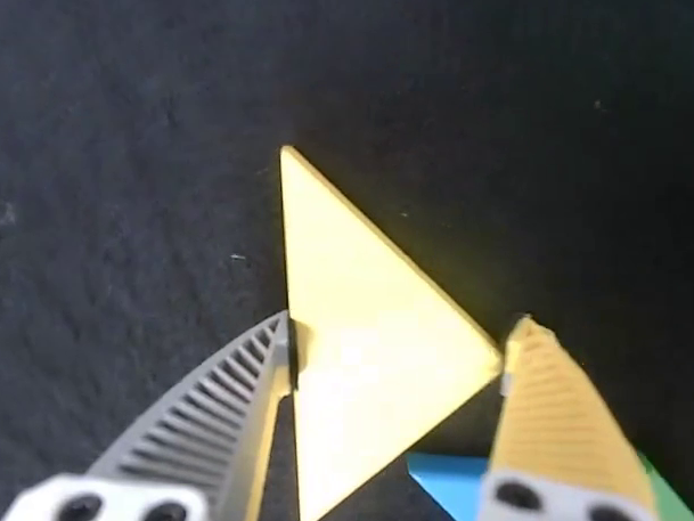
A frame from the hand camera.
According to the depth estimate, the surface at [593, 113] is 9.9 cm from the camera.
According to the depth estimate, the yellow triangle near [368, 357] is 11.6 cm from the camera.
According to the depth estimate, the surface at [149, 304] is 10.9 cm from the camera.
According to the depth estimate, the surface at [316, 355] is 11.7 cm from the camera.
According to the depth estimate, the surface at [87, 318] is 11.0 cm from the camera.
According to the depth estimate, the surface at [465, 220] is 10.6 cm from the camera.
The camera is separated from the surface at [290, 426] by 12.2 cm.
